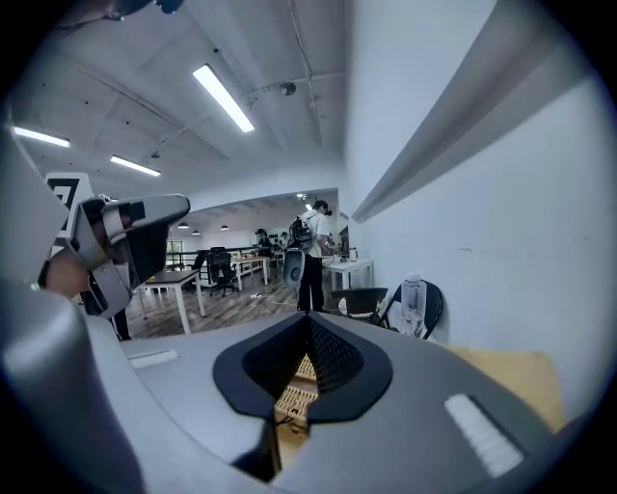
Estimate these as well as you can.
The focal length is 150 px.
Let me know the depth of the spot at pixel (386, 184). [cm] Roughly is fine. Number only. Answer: 106
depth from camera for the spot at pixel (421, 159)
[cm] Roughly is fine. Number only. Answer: 63
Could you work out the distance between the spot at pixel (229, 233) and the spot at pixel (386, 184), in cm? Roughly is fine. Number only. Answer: 545
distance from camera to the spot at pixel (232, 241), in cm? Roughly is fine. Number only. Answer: 510
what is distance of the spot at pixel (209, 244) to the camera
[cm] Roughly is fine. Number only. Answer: 522
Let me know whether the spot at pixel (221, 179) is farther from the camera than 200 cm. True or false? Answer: true
